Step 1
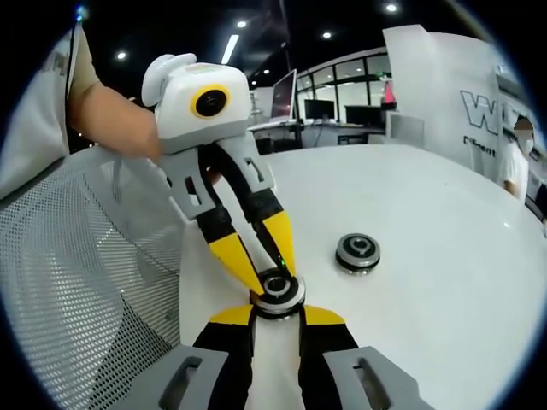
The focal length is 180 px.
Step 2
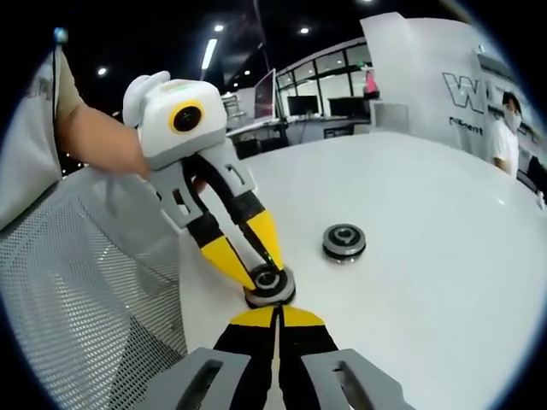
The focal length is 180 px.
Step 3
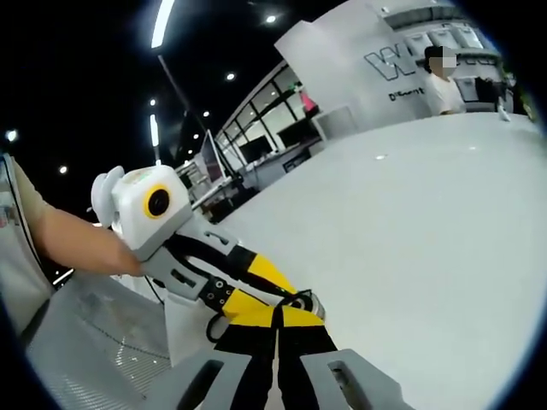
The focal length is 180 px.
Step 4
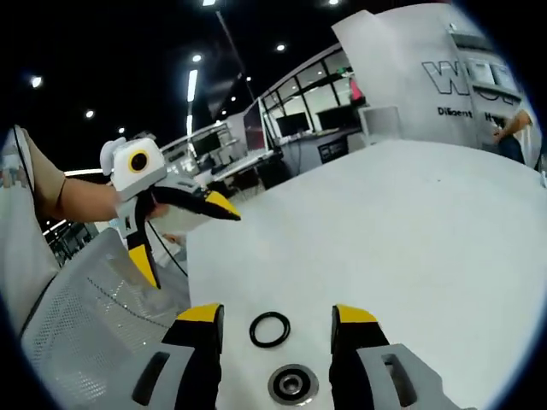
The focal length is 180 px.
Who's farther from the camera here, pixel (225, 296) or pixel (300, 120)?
Pixel (300, 120)
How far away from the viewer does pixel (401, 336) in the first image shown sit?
3.4 inches
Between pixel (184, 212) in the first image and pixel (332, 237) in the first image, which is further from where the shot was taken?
Pixel (332, 237) in the first image
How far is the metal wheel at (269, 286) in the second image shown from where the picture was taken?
5.0 inches
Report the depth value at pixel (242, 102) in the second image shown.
149.9 inches
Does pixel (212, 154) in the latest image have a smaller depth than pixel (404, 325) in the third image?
No
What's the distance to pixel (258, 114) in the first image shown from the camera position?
147.3 inches
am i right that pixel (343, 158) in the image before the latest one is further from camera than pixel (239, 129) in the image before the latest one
No
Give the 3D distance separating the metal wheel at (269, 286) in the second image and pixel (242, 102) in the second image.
187.2 inches
